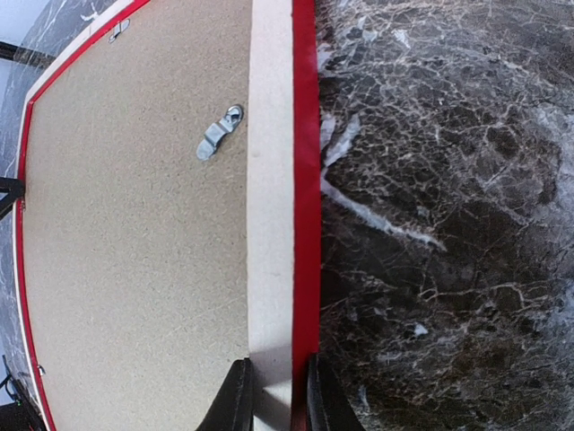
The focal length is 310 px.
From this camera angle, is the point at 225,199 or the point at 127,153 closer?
the point at 225,199

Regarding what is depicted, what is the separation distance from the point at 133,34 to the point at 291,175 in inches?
5.86

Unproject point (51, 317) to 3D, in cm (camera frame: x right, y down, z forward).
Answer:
(-19.6, 8.7, 20.5)

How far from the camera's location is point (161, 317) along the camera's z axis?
129 millimetres

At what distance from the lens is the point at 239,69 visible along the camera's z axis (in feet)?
0.357

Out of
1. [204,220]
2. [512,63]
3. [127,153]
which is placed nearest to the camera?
[512,63]

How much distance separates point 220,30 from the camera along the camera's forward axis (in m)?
0.115

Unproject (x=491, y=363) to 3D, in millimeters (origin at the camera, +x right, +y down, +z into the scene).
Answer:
(65, 45, 71)

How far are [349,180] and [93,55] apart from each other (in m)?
0.204

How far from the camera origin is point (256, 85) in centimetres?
9.1

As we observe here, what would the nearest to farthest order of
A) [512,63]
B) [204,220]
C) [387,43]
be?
[512,63], [387,43], [204,220]

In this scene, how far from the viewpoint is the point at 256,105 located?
91mm

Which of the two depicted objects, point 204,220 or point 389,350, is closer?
point 389,350

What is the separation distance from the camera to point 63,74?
7.98 inches

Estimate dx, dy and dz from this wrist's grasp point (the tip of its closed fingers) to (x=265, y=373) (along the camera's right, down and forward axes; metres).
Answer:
(-0.005, -0.003, -0.007)

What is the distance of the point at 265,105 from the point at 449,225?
2.59 inches

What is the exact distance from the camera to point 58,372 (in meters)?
0.208

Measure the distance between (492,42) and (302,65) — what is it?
0.065m

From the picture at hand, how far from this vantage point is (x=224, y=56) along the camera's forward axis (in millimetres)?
113

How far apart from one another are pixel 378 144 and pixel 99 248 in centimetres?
15.6

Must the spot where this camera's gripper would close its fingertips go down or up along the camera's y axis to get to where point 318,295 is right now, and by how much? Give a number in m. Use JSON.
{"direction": "up", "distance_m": 0.027}

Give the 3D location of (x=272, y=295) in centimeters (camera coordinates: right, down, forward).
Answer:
(-0.2, 2.3, 8.6)

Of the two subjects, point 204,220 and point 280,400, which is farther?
point 204,220

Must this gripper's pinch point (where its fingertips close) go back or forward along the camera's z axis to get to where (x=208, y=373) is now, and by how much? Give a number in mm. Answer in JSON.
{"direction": "forward", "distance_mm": 22}

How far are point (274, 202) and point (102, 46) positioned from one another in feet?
0.609

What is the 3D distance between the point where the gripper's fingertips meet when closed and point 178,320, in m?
0.053

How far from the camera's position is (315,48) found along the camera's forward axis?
9.7cm
